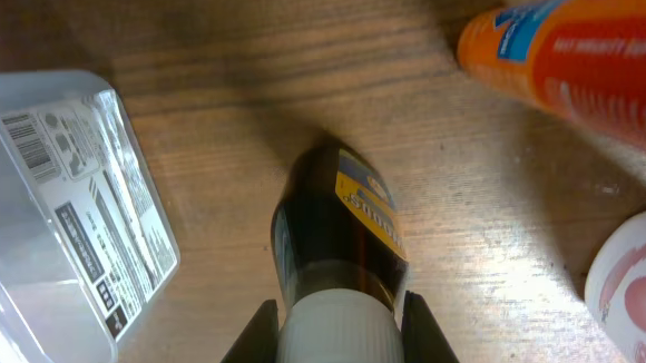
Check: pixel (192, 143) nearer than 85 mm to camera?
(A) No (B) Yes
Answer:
(A) No
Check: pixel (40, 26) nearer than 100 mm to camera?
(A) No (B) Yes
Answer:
(A) No
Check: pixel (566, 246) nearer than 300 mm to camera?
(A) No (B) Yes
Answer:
(B) Yes
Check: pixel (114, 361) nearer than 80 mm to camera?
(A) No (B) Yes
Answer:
(A) No
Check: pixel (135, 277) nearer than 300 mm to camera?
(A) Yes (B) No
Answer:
(A) Yes
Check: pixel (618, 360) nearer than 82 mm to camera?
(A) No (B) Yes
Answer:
(A) No
